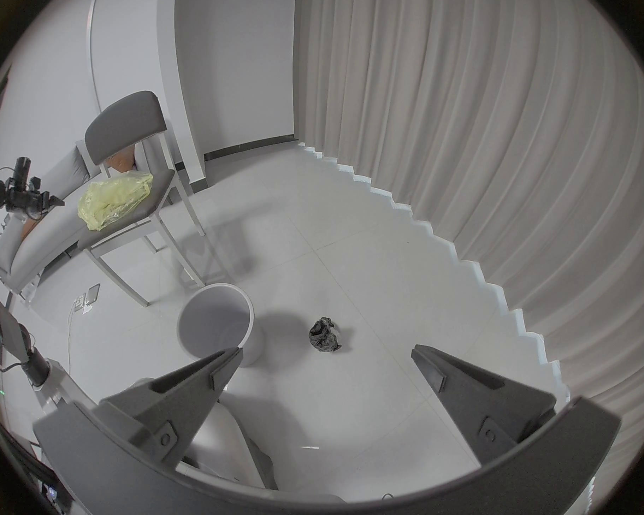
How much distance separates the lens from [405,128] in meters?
0.909

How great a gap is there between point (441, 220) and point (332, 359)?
0.911 metres

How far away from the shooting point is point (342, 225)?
104.0 cm

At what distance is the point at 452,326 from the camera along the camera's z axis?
2.143 ft

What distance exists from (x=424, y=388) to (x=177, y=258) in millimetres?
1029

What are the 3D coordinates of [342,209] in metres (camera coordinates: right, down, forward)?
(0.133, -0.308, 1.147)

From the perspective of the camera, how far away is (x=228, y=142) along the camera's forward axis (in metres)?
1.713

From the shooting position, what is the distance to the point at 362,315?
0.696 meters

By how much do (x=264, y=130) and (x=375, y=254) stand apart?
6.389 feet

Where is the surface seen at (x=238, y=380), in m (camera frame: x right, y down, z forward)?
(-0.287, 0.421, 0.523)

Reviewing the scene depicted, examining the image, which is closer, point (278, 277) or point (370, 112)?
point (278, 277)

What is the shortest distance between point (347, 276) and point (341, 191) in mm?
734

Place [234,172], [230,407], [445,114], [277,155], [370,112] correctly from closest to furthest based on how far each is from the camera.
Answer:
[230,407], [445,114], [370,112], [234,172], [277,155]

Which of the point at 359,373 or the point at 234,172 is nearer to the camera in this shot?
the point at 359,373

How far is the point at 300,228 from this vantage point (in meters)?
1.012

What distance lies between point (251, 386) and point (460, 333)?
33.26 inches

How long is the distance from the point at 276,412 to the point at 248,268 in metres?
0.602

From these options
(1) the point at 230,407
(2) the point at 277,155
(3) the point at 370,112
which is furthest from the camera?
(2) the point at 277,155

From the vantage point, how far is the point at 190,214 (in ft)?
2.736

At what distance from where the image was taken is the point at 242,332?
628mm

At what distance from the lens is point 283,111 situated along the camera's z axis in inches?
68.87

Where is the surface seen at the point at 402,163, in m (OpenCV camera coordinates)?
(0.505, -0.592, 1.024)
